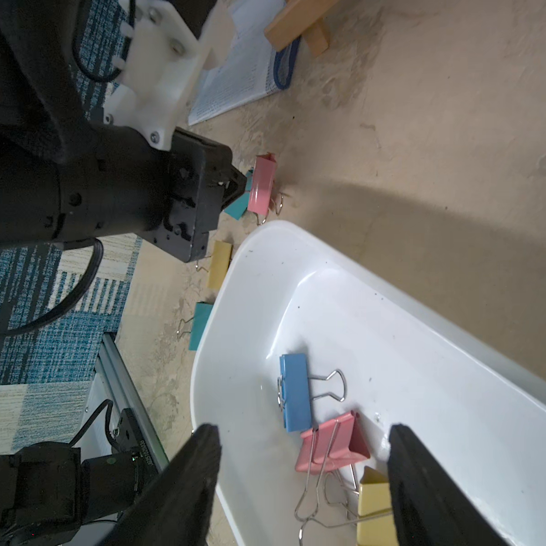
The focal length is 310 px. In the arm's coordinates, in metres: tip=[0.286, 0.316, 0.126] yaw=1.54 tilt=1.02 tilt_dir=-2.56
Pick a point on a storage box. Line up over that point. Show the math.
Storage box: pixel (486, 426)
Where the gripper would land: (439, 414)
Gap right in the image ~ 0.023 m
Gap up in the image ~ -0.003 m
Image right, in the arm's axes = (cos(yaw), sin(yaw)) = (cos(1.54), sin(1.54)) = (0.031, 1.000)
Image up, in the arm's axes = (-sin(yaw), cos(yaw)) = (-1.000, 0.031)
Move = gap right * image right + gap up * image up = 0.023 * (0.031, 1.000) + (-0.003) * (-1.000, 0.031) = (0.004, 0.023) m
Goal = tip + move = (0.286, 0.316) + (0.004, 0.023) = (0.290, 0.339) m
Length of the move = sqrt(0.004**2 + 0.023**2) = 0.023 m
Lined up already (within 0.02 m)? 0.023 >= 0.02, so no
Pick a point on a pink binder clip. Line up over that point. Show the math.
Pink binder clip: pixel (264, 184)
Where the gripper would land: (439, 414)
Gap right in the image ~ -0.133 m
Gap up in the image ~ 0.181 m
Image right, in the arm's axes = (cos(yaw), sin(yaw)) = (cos(1.54), sin(1.54)) = (0.031, 1.000)
Image up, in the arm's axes = (-sin(yaw), cos(yaw)) = (-1.000, 0.031)
Move = gap right * image right + gap up * image up = -0.133 * (0.031, 1.000) + 0.181 * (-1.000, 0.031) = (-0.185, -0.127) m
Goal = tip + move = (0.286, 0.316) + (-0.185, -0.127) = (0.101, 0.189) m
Length of the move = sqrt((-0.185)**2 + (-0.127)**2) = 0.224 m
Lined up already (within 0.02 m)? 0.224 >= 0.02, so no
